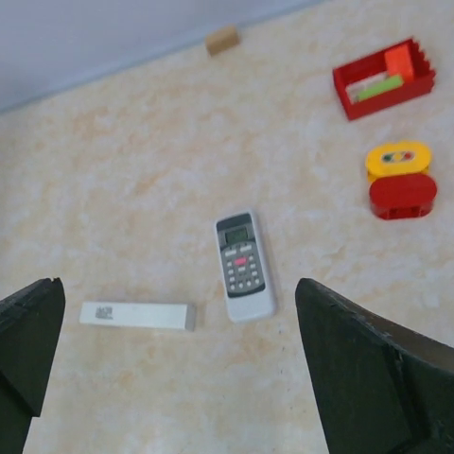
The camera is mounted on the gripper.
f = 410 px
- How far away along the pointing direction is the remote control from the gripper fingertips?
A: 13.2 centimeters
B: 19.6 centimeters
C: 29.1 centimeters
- B
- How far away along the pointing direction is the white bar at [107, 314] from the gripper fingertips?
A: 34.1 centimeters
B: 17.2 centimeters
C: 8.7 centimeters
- B
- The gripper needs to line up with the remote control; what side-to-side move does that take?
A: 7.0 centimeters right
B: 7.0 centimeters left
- A
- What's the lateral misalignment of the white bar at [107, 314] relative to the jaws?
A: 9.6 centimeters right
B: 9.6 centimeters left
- B
